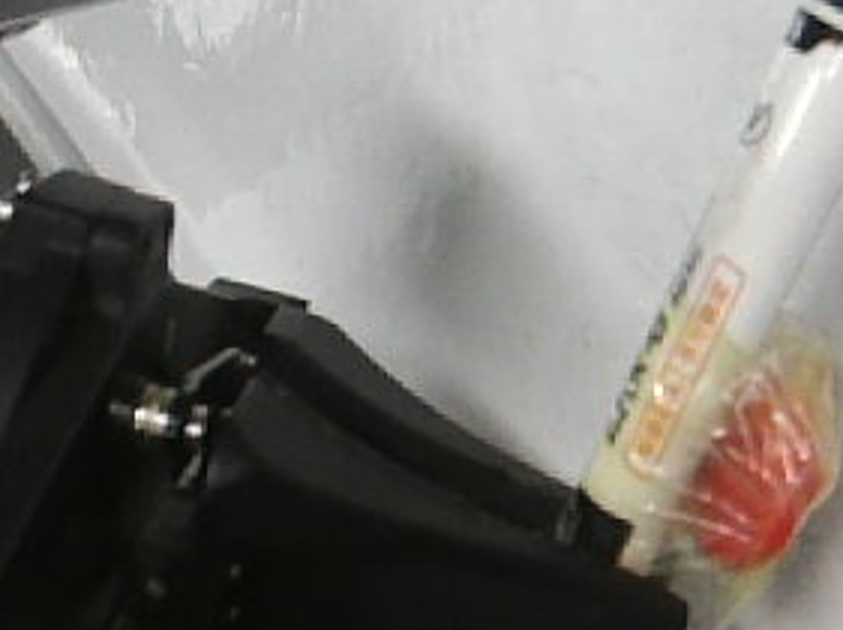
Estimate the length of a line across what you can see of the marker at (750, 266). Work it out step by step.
Physical span ≈ 1.5 cm
Opposite edges: (694, 240), (789, 284)
Span in pixels = √((789 - 694)² + (284 - 240)²) = 105 px
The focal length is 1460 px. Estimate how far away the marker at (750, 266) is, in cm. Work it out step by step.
Distance = focal length × physical span / span in pixels = 1460 × 1.5 / 105 = 20.9 cm
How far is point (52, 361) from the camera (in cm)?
19.8
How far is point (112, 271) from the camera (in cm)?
20.5
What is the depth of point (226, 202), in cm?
41.1
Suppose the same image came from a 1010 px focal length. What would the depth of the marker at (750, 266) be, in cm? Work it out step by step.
Distance = focal length × physical span / span in pixels = 1010 × 1.5 / 105 = 14.4 cm
